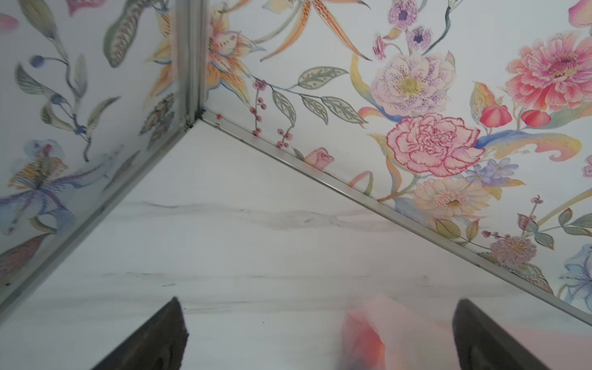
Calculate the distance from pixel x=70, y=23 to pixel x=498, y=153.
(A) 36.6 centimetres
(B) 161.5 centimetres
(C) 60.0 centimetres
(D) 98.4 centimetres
C
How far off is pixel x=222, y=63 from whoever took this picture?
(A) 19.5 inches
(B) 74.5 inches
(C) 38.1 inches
A
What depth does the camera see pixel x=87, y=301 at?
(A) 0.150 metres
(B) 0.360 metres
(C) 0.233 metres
B
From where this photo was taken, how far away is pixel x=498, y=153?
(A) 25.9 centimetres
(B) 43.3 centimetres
B
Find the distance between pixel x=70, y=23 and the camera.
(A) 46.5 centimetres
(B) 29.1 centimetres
B
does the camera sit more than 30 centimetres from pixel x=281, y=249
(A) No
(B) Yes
B
